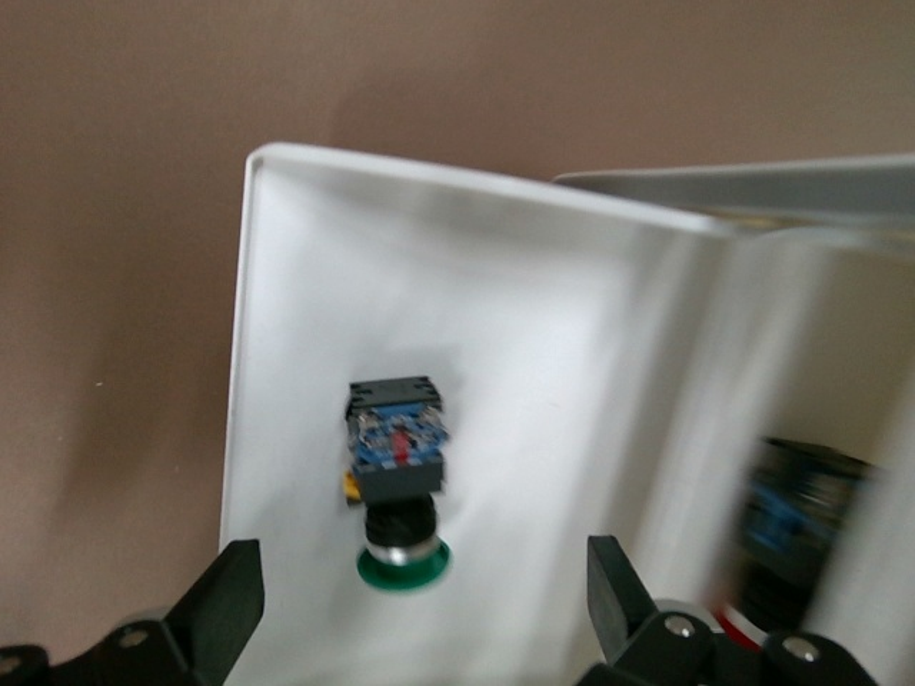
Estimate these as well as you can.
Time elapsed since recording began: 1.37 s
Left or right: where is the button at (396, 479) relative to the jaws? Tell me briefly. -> Pretty sure it's left.
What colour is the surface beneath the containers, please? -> Brown
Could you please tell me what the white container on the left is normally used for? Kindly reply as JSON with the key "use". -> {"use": "holding or sorting small items"}
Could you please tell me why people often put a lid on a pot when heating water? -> A lid traps heat and steam, so the water boils faster and uses less energy.
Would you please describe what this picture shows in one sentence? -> A gripper with black fingers is positioned over a white bin holding a green-capped push-button switch, with a similar red-rimmed part blurred in another compartment to the right.
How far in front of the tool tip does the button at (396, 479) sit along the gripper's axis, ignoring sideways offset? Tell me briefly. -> About 7.9cm.
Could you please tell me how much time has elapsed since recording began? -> 1.37 s
